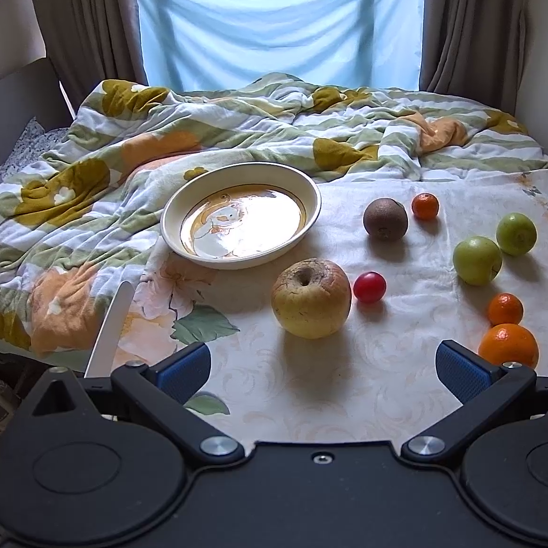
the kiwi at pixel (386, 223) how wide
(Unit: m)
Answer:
About 0.05 metres across.
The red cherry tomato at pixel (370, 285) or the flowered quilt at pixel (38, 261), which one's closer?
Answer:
The red cherry tomato is closer.
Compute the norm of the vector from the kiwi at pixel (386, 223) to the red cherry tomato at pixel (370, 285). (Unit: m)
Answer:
Straight line: 0.09 metres.
